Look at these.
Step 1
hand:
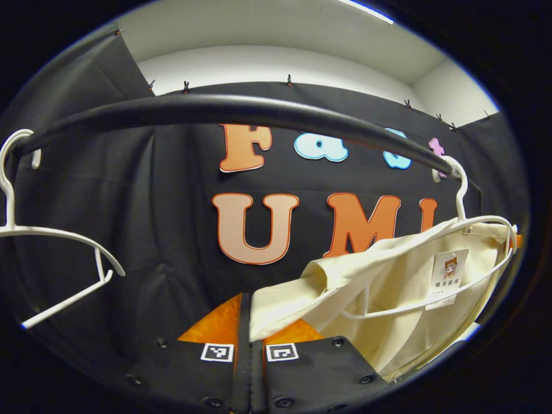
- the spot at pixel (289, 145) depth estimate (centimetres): 75
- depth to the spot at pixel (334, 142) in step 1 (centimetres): 76
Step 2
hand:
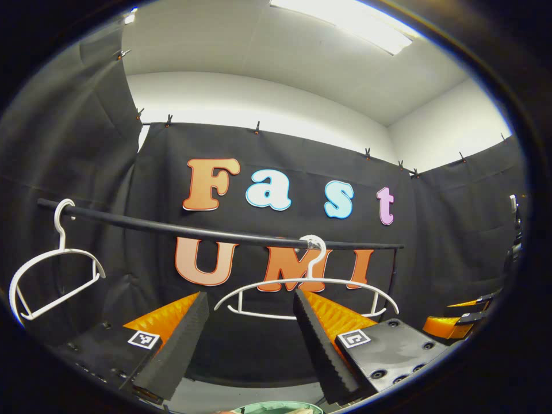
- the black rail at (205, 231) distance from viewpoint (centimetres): 25
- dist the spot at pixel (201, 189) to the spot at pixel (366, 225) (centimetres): 97
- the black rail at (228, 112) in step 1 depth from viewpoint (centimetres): 8
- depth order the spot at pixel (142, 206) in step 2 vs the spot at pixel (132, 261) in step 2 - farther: spot at pixel (142, 206) in step 2
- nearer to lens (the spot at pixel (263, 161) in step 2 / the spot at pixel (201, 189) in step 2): spot at pixel (201, 189) in step 2
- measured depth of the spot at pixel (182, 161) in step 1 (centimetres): 73
